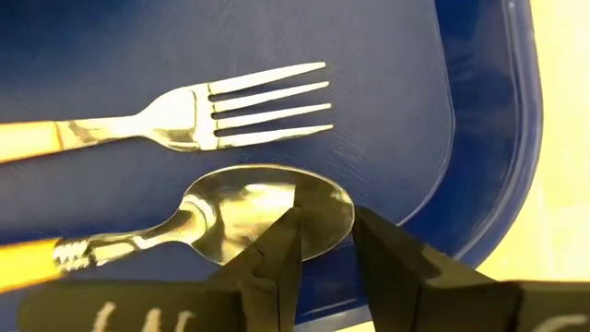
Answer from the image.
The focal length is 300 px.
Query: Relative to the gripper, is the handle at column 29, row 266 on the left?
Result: Yep.
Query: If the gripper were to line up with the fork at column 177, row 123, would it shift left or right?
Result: Left.
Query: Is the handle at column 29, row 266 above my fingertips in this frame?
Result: Nope.
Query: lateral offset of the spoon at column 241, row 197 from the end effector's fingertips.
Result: Left: 31 millimeters.
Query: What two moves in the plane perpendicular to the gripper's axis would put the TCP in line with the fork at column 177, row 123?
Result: Left: 54 millimeters; up: 33 millimeters.
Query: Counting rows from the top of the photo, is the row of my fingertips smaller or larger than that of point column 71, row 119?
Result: Larger.
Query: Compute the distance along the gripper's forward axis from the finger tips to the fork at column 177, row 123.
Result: ~11 millimeters.
